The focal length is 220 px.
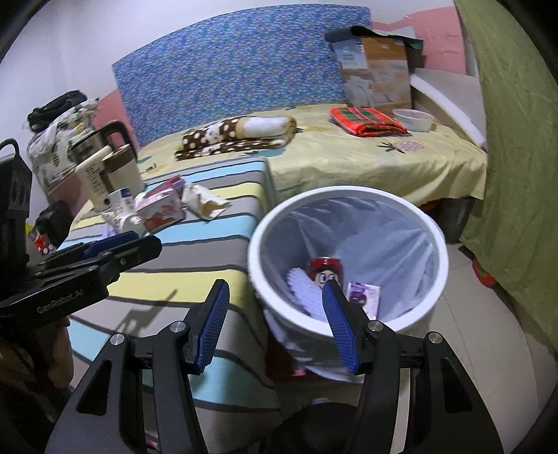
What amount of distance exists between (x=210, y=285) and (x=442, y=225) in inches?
40.02

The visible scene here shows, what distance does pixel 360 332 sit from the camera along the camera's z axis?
0.072 m

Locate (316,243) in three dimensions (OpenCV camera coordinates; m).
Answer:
(0.074, 0.020, 0.357)

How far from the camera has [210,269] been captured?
24.5cm

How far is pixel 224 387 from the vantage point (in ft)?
0.471

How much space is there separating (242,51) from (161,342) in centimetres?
157.1

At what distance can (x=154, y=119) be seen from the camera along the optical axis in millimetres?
1287

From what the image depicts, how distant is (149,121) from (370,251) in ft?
5.621

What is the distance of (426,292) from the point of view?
17.4cm

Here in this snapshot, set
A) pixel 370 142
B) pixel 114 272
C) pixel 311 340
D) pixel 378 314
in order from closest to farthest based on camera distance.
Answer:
pixel 114 272 < pixel 311 340 < pixel 378 314 < pixel 370 142

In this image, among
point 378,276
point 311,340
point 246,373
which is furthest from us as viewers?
point 378,276

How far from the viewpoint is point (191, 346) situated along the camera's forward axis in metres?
0.068

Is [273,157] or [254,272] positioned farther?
[273,157]

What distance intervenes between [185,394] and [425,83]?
4.561 ft

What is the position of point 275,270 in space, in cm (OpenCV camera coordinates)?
(0.4, 5.2, 29.0)

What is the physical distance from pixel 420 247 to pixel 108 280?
323 millimetres

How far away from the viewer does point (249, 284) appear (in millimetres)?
238

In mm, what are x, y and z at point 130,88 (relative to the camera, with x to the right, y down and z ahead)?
(-1082, -1092, 1086)

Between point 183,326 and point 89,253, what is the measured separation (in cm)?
14.4

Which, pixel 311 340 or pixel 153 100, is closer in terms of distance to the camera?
pixel 311 340

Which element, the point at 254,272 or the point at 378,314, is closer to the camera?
the point at 254,272

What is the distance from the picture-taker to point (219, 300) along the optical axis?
9.9cm

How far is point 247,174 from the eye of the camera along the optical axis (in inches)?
16.78
